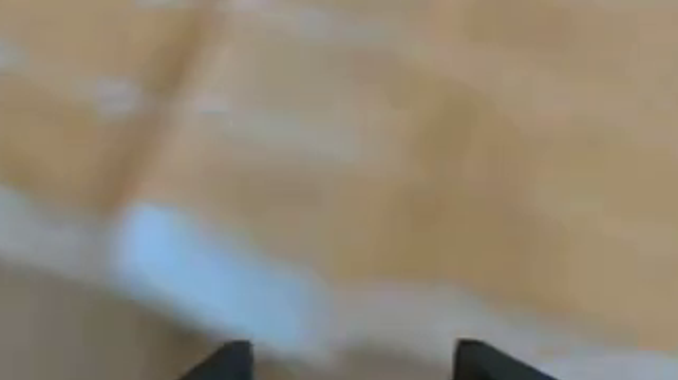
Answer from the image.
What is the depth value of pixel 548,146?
approximately 0.197 meters
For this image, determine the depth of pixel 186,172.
approximately 0.176 meters
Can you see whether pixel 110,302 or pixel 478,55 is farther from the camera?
pixel 478,55
